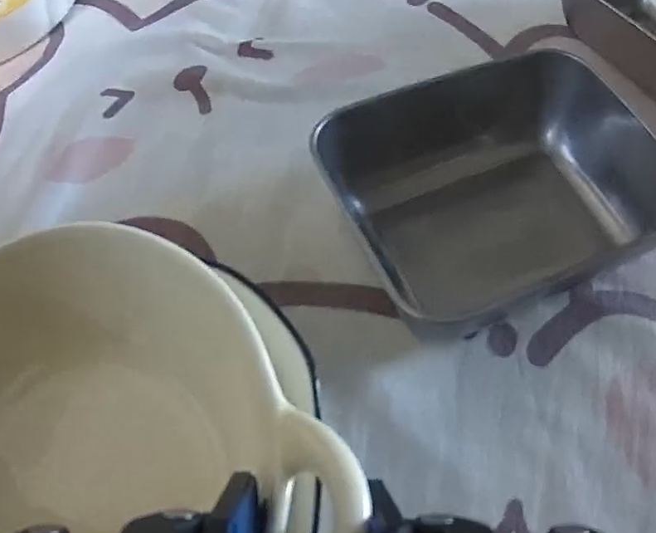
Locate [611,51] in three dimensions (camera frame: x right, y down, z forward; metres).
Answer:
(0.159, -0.125, 0.309)

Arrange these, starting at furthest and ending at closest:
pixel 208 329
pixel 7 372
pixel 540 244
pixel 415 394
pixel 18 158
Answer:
pixel 18 158 > pixel 540 244 > pixel 415 394 > pixel 7 372 > pixel 208 329

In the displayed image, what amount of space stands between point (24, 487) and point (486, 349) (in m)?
0.180

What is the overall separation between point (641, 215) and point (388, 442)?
14.7 centimetres

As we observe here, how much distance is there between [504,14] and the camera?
0.347 metres

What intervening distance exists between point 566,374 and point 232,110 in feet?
0.690

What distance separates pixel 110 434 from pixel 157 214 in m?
0.128

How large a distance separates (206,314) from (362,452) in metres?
0.087

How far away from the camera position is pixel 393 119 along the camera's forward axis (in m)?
0.256

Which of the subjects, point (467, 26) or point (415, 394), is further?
point (467, 26)

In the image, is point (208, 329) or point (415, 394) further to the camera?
point (415, 394)

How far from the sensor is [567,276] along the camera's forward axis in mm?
215

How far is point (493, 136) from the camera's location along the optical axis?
0.920 feet

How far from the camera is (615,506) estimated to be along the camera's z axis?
19.8 cm

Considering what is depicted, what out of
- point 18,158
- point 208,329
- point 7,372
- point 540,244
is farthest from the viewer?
point 18,158

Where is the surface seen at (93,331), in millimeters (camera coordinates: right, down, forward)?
(-78, 20, 194)

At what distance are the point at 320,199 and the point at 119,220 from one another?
98mm

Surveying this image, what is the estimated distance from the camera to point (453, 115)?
0.266m

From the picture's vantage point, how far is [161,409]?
185mm

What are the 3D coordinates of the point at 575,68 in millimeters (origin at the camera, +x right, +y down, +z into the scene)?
(111, -92, 255)

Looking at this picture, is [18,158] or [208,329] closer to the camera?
[208,329]

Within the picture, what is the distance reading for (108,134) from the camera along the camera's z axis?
1.053 feet

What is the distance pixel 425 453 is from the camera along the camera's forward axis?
217 millimetres
